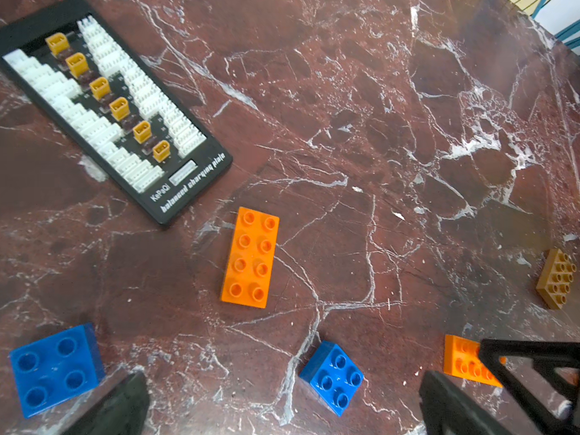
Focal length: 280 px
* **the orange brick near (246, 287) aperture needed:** 3.1 centimetres.
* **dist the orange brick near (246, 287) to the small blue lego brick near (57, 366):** 10.7 centimetres.
